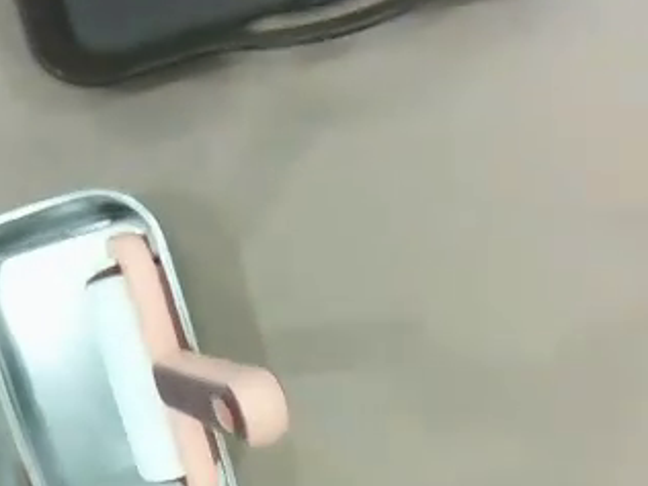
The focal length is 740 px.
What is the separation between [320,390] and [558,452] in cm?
14.0

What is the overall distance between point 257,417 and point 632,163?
277mm

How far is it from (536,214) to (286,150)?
0.444 ft

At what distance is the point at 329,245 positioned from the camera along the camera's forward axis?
1.244ft

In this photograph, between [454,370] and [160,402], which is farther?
[454,370]

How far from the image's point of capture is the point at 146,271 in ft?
1.047

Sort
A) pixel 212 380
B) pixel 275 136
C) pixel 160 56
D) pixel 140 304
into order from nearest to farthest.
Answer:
pixel 212 380, pixel 140 304, pixel 160 56, pixel 275 136

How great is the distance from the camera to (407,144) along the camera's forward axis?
0.382 m

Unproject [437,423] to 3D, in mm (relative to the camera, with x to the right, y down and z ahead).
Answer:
(62, 94, 387)

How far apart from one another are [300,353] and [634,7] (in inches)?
10.72

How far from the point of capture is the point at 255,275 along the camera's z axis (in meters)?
0.377

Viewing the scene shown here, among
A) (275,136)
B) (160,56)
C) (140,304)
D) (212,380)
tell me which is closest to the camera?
(212,380)

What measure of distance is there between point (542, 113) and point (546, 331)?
0.115 m

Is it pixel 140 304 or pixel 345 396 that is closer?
pixel 140 304

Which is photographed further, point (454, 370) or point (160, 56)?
point (454, 370)

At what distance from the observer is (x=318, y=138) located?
37.8cm

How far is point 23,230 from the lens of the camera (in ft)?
1.106

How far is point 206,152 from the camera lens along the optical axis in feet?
1.225

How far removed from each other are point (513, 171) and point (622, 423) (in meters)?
0.154

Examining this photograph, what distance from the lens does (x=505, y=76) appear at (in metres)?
0.385

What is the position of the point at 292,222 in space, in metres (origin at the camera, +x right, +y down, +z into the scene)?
(-0.016, -0.010, 0.378)

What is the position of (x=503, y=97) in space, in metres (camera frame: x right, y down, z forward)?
(0.096, -0.078, 0.385)

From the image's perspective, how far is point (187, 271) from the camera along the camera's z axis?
0.374 meters
